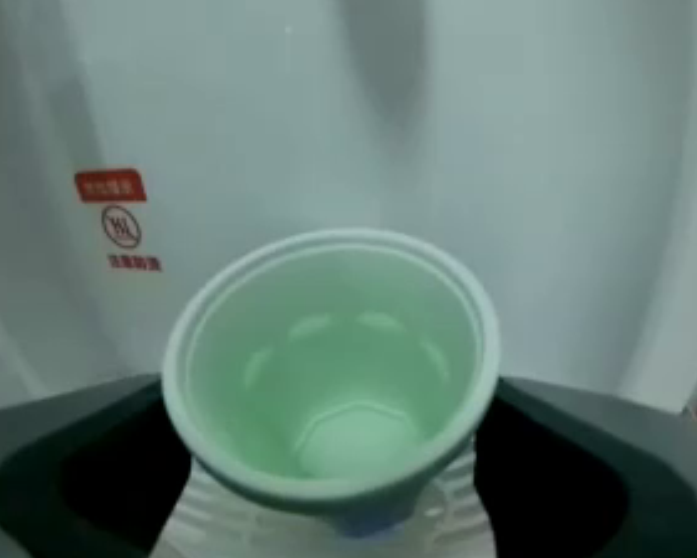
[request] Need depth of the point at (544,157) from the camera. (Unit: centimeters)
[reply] 10.0 cm.
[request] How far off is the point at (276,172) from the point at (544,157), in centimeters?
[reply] 8.1 cm.
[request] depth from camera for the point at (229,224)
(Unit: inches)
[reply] 4.9 in.
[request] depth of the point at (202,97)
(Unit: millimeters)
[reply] 99 mm.
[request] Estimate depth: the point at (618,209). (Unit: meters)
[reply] 0.106 m.
